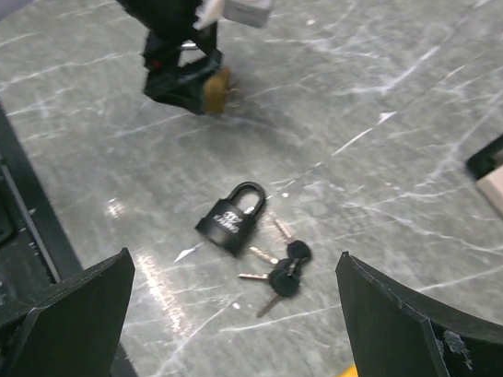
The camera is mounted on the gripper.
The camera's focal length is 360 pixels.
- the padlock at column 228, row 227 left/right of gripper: left
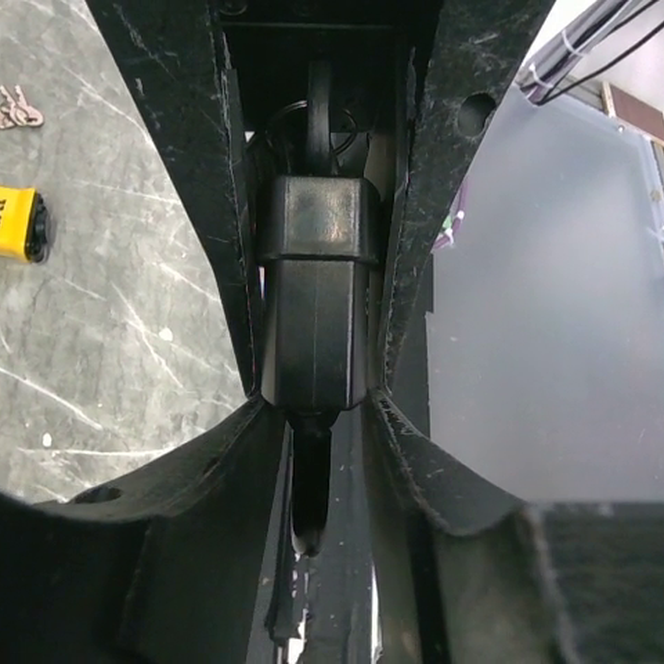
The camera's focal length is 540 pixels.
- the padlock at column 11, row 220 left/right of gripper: left
